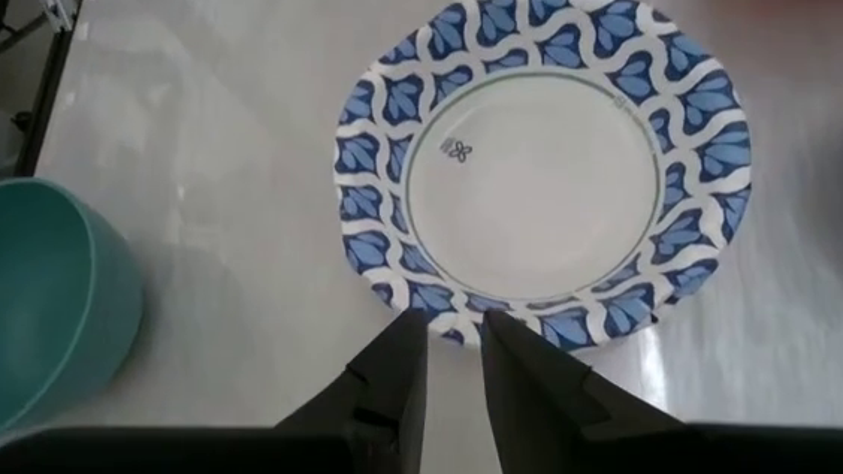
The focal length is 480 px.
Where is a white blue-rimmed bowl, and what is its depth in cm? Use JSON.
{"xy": [541, 153], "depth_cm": 25.8}
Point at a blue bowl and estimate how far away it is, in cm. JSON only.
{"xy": [30, 272], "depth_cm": 33.1}
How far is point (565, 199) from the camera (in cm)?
24.7
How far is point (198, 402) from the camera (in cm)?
29.5
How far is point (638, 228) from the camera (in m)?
0.228
